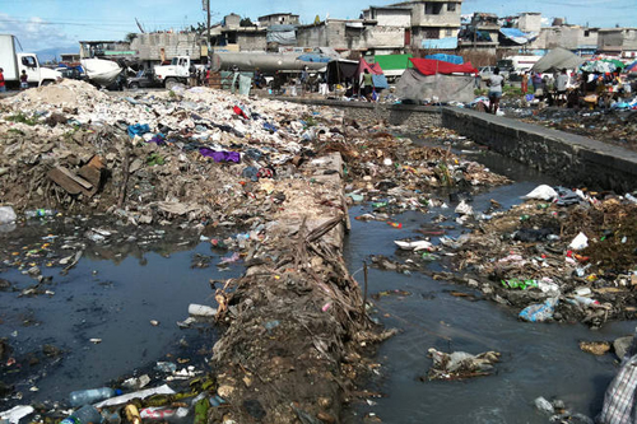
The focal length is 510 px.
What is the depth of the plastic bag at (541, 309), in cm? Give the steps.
Endpoints: (518, 316), (558, 301)
Physical span ~ 34.3 cm
Span in the image = sqrt((558 - 518)**2 + (316 - 301)**2) = 43 px
Distance from the camera = focal length * physical span / span in the image = 510 * 34.3 / 43 = 406.8 cm
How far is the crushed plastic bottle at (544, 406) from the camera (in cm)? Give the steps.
Endpoints: (534, 399), (554, 412)
Physical span ~ 13.7 cm
Span in the image = sqrt((554 - 534)**2 + (412 - 399)**2) = 24 px
Distance from the camera = focal length * physical span / span in the image = 510 * 13.7 / 24 = 291.1 cm
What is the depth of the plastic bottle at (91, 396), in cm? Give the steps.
Endpoints: (69, 400), (121, 391)
Physical span ~ 31.2 cm
Span in the image = sqrt((121 - 69)**2 + (400 - 391)**2) = 53 px
Distance from the camera = focal length * physical span / span in the image = 510 * 31.2 / 53 = 300.2 cm
